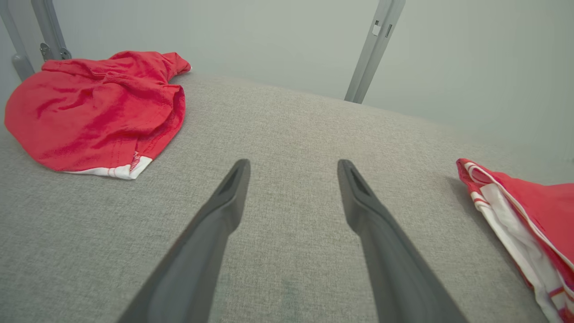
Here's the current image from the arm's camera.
what's the real distance the point at (106, 152) to the point at (404, 51)
Answer in a sentence.
The point at (404, 51) lies at a distance from the point at (106, 152) of about 76.7 centimeters.
camera to the point at (123, 39) distance pls
Answer in a sentence.
Looking through the camera, the point at (123, 39) is about 68.3 centimeters away.
If I'm looking through this camera, how far away is the point at (106, 152)? Answer in a sentence.
The camera sees the point at (106, 152) at a depth of 20.2 centimeters.
